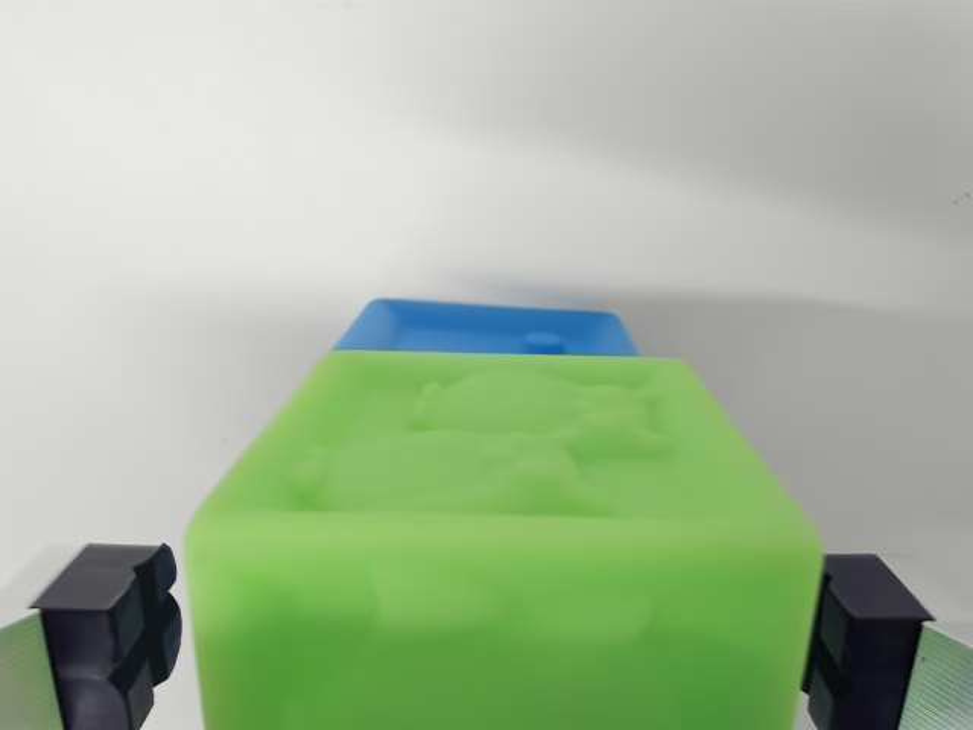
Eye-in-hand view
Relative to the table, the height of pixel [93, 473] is 0.0 cm.
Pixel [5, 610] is 8.9 cm above the table.
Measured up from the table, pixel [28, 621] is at 9.0 cm.
